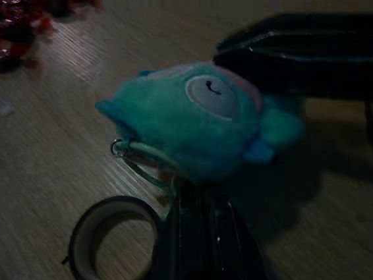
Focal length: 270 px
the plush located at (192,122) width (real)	0.068 metres
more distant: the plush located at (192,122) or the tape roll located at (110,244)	the tape roll
